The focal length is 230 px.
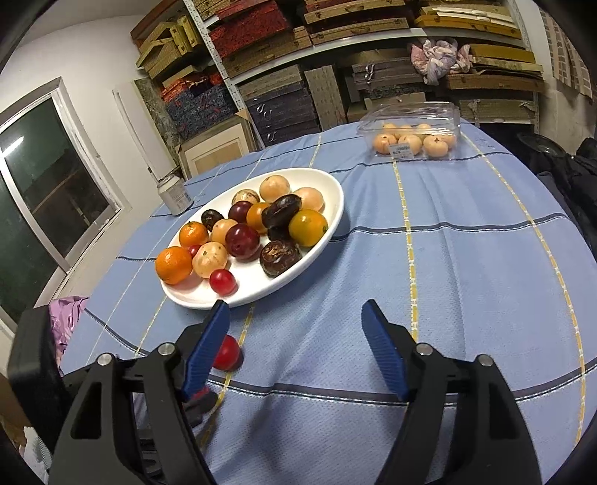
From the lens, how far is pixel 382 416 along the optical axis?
0.111 meters

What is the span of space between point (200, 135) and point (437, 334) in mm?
1626

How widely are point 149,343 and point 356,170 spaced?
0.392 metres

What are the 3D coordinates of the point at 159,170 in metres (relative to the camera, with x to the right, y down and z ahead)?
(-0.978, -0.542, 1.382)

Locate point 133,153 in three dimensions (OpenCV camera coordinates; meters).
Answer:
(-1.099, -0.625, 1.180)

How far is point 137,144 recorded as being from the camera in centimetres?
119.6

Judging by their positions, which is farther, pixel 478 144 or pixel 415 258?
pixel 478 144

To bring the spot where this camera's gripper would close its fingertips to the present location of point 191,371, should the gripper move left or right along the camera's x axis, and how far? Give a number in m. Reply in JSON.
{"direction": "left", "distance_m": 0.037}

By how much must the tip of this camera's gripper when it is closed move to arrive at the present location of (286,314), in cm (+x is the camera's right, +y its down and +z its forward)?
(-0.9, 2.6, 7.4)

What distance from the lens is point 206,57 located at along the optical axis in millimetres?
1200

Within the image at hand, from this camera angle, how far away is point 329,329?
17.6 centimetres

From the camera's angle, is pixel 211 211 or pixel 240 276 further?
pixel 211 211

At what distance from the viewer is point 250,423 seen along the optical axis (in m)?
0.134

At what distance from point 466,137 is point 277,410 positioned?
1.606 feet

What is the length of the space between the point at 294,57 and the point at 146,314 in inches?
51.86

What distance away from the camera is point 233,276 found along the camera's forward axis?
0.756ft

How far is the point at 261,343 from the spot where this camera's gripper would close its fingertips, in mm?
83

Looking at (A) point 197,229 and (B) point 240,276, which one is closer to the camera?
(B) point 240,276

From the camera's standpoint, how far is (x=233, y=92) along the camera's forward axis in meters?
1.152

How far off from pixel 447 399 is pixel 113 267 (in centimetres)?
65.7

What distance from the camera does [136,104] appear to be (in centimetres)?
110.7

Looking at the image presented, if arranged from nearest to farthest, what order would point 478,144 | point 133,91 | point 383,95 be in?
1. point 478,144
2. point 383,95
3. point 133,91

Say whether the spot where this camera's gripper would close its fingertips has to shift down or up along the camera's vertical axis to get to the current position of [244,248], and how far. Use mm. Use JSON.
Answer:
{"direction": "up", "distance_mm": 33}

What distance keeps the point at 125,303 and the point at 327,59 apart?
55.49 inches

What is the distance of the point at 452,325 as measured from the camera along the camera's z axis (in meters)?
0.134

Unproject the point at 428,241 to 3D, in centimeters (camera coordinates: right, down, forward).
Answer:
(13.1, -0.4, 19.9)

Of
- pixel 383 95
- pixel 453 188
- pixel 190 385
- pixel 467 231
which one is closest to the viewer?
pixel 190 385
